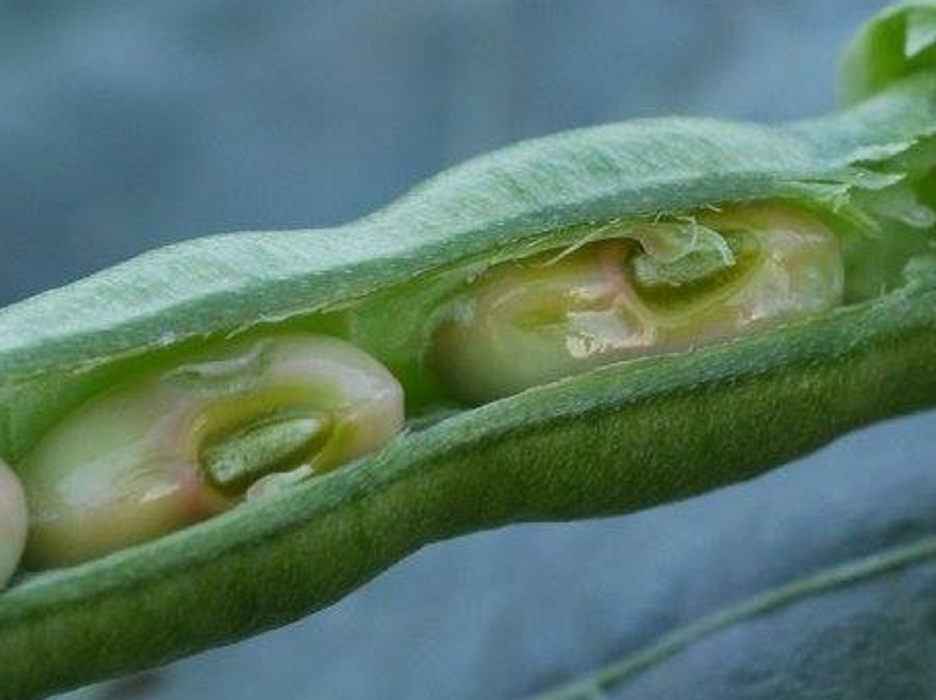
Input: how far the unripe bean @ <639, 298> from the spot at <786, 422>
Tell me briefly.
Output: About 0.5 centimeters, straight-line.
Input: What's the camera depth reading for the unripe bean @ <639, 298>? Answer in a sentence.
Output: That's 10.2 centimeters.
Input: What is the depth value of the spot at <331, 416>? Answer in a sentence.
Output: The depth is 9.9 centimeters.
